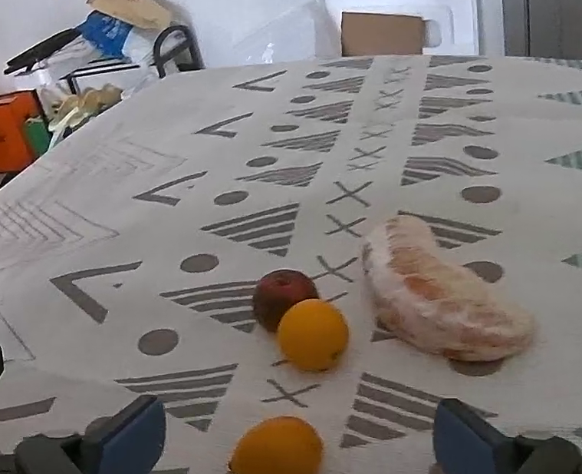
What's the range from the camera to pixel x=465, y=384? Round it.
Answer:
18cm
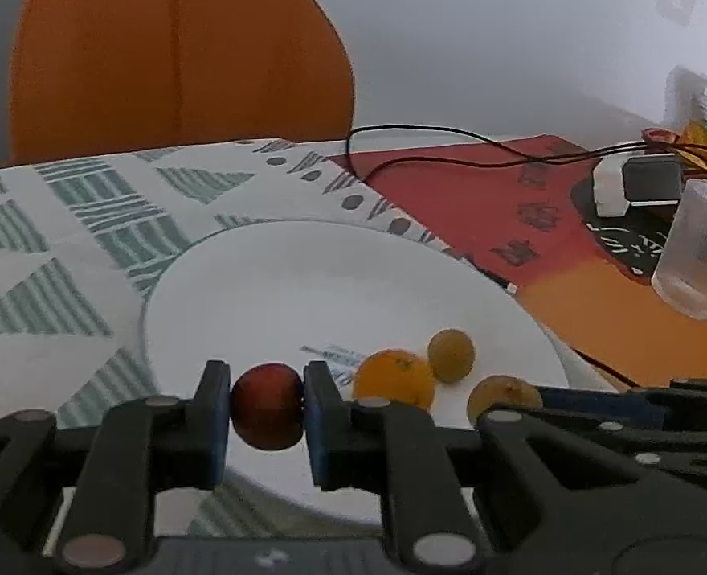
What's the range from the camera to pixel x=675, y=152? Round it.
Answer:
61cm
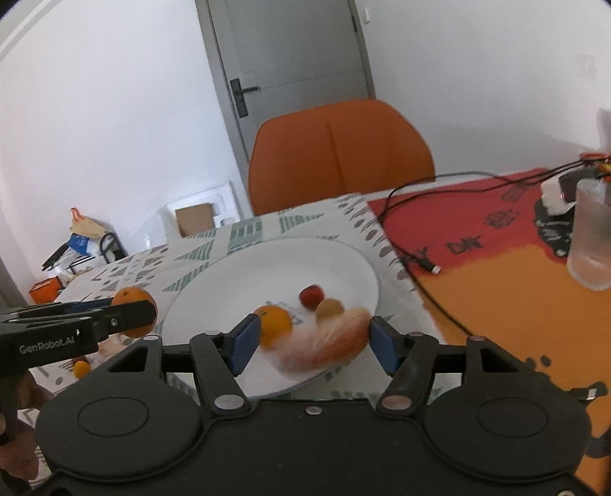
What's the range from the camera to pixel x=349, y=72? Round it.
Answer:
140cm
